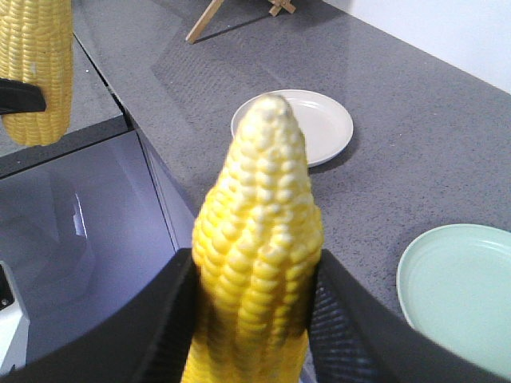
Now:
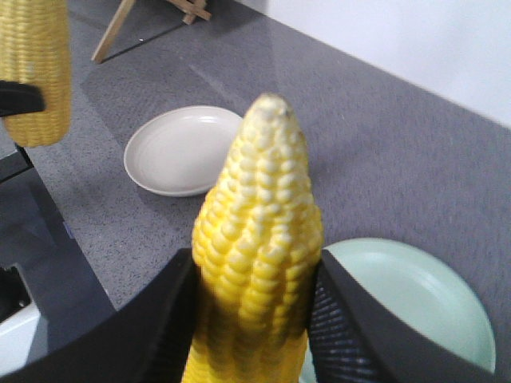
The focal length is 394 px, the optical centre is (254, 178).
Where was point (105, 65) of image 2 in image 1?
[196, 46]
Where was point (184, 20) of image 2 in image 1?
[270, 11]
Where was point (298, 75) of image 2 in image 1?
[385, 71]
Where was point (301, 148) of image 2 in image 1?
moved
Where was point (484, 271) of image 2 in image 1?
out of view
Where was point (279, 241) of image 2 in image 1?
moved
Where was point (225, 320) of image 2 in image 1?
moved
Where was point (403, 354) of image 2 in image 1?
on the gripper
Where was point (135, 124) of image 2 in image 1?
[233, 101]
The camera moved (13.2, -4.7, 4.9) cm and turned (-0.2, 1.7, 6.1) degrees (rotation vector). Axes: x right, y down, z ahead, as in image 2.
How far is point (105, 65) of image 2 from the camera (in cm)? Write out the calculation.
In image 1: (196, 46)
Lens distortion: small
Corrected for the turn = (196, 46) rotated by (0.2, -1.7, -6.1) degrees = (170, 51)
Parallax in x = 170 - 105 = 65 px
Pixels from centre = 170 - 254 = -84 px
Depth = (focal length · move right - pixels from centre · move ahead) / parallax = (394 · 13.2 - (-84) · 4.9) / 65 = (5200.8 - (-411.6)) / 65 = 5612.4 / 65 = 86.3 cm
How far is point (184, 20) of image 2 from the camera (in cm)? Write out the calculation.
In image 1: (270, 11)
Lens distortion: small
Corrected for the turn = (270, 11) rotated by (0.2, -1.7, -6.1) degrees = (240, 9)
Parallax in x = 240 - 184 = 56 px
Pixels from centre = 240 - 254 = -14 px
Depth = (focal length · move right - pixels from centre · move ahead) / parallax = (394 · 13.2 - (-14) · 4.9) / 56 = (5200.8 - (-68.6)) / 56 = 5269.4 / 56 = 94.1 cm
